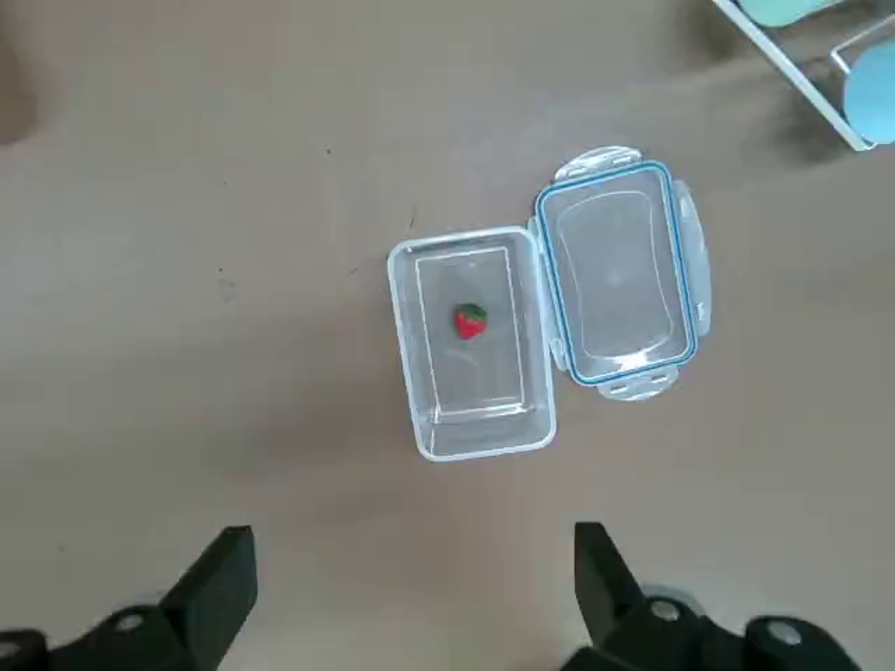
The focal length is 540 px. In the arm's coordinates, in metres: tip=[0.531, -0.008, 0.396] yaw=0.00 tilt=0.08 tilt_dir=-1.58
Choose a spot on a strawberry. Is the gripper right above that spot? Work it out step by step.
Strawberry: pixel (470, 320)
Where the gripper would land: (442, 316)
Offset right in the image ≈ 0.027 m
Offset up in the image ≈ -0.003 m
Image right, in the arm's axes = (cos(yaw), sin(yaw)) = (cos(0.00), sin(0.00)) = (1.000, 0.000)
Image up, in the arm's axes = (-sin(yaw), cos(yaw)) = (0.000, 1.000)
Move = offset right × image right + offset up × image up = 0.027 × (1.000, 0.000) + (-0.003) × (0.000, 1.000) = (0.027, -0.003) m
Target = tip + move = (0.531, -0.008) + (0.027, -0.003) = (0.558, -0.011) m
Length of the move = √(0.027² + (-0.003)²) = 0.027 m
Lined up (within 0.02 m)? 0.027 ≥ 0.02, so no
